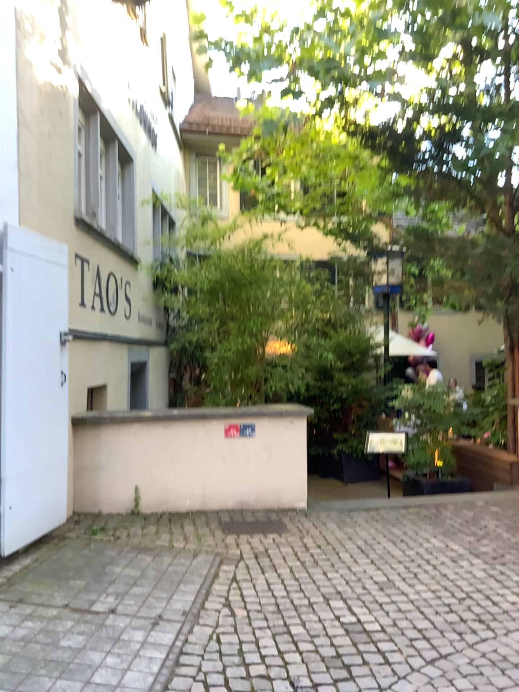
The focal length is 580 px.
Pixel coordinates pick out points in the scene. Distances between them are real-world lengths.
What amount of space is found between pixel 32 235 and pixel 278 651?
2.85 m

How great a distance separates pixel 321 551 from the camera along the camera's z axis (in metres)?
4.19

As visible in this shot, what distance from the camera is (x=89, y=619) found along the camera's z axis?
298 cm

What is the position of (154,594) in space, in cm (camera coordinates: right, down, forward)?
(-59, 146, 329)

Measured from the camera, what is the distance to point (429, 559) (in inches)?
160

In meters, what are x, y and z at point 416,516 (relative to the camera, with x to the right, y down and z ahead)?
(1.35, 1.52, 4.95)

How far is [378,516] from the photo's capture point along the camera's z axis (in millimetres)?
4973

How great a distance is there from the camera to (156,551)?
157 inches

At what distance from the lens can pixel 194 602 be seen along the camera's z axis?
323cm

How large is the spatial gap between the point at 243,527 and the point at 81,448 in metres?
1.41

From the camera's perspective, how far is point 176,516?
15.5ft

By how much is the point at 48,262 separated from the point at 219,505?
2.47m

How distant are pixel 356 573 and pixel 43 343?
101 inches

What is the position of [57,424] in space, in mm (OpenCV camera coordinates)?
(-1400, 597, 4012)

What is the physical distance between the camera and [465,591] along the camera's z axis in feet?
11.6

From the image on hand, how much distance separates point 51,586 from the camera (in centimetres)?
333
